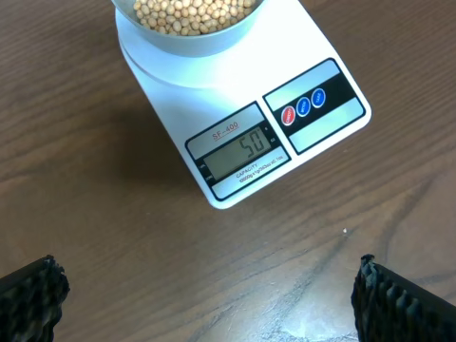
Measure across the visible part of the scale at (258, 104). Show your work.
Actual size ≈ 14.9 cm
Edge pixels: (160, 117), (315, 24)
Size in pixels = √((315 − 160)² + (117 − 24)²) = 181 px
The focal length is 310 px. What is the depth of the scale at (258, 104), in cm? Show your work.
Distance = focal length × actual size / size in pixels = 310 × 14.9 / 181 = 25.5 cm
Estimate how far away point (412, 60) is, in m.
0.269
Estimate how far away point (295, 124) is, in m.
0.246
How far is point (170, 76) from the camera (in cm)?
23.8
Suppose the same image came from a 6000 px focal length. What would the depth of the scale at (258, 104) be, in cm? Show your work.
Distance = focal length × actual size / size in pixels = 6000 × 14.9 / 181 = 493.9 cm
